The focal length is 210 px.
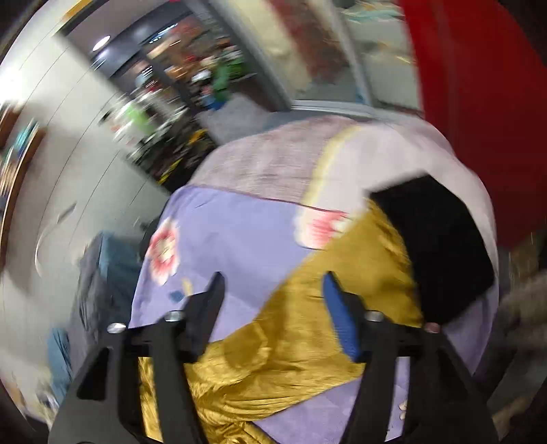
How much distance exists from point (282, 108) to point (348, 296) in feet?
7.171

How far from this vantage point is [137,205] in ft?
4.284

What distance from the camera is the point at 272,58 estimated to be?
1.393m

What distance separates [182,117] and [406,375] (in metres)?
1.020

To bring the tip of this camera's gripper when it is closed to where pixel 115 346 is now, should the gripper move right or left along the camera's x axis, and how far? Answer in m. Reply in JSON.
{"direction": "left", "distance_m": 0.058}

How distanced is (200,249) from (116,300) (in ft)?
2.656

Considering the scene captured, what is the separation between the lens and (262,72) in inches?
60.97

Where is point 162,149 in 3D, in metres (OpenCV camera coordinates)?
(-0.465, -0.310, 0.774)

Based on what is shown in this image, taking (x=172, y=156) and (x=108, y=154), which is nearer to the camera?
(x=172, y=156)

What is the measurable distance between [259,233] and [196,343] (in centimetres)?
22.2

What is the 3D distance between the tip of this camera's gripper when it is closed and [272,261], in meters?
0.131

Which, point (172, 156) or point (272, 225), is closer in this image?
point (272, 225)

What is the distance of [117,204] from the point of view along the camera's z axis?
1.201 metres

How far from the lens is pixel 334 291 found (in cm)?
10.2

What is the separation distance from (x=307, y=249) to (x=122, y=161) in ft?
4.744

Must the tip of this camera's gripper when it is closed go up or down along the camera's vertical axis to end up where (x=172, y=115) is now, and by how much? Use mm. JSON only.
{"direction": "up", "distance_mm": 501}

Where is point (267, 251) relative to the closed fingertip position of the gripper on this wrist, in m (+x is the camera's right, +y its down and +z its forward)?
(-0.006, 0.001, 0.140)

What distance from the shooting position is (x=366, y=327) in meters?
0.070

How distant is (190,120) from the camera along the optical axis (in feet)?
2.613

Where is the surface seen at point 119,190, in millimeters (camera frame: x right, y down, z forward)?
(-1056, -218, 1181)

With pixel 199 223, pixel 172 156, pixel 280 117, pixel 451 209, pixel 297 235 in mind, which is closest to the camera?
pixel 451 209

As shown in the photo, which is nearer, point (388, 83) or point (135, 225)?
point (388, 83)

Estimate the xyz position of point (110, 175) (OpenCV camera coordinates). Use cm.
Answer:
(-109.4, -31.5, 110.1)

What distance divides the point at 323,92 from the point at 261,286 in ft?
6.409

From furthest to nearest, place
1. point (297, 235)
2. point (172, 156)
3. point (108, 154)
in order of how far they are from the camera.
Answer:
point (108, 154), point (172, 156), point (297, 235)

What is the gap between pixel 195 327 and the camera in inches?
2.77

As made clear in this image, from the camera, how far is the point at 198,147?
0.855 m
